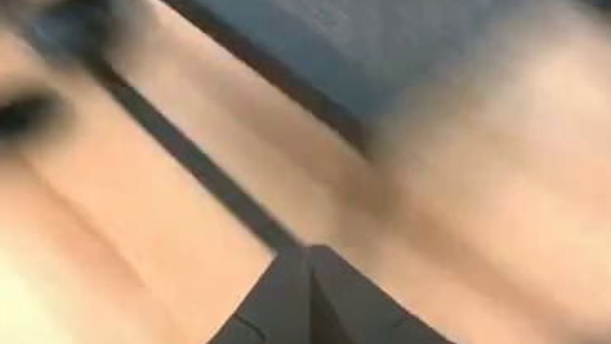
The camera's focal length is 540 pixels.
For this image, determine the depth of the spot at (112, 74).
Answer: Approximately 365 mm
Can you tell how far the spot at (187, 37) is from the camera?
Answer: Approximately 393 mm
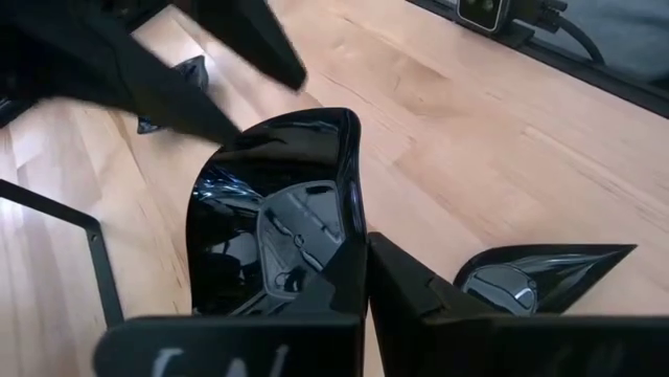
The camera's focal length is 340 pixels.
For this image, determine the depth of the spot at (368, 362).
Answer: Approximately 213 mm
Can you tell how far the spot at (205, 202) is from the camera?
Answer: Approximately 122 mm
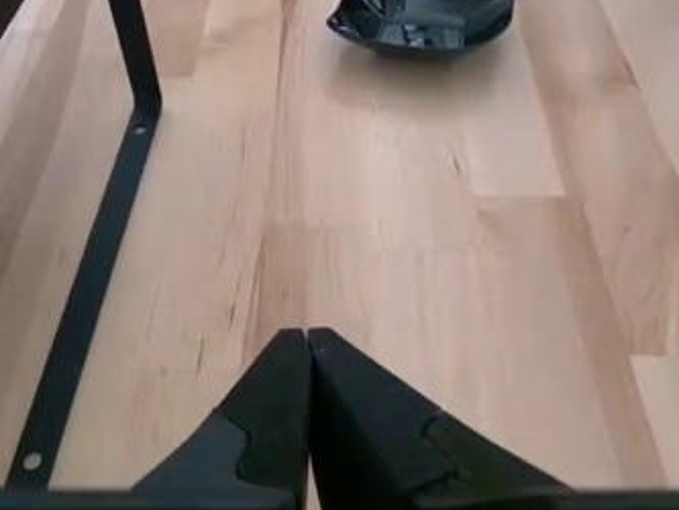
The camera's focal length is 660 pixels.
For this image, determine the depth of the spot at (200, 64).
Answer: Approximately 365 mm
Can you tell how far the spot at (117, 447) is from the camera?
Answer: Approximately 229 mm
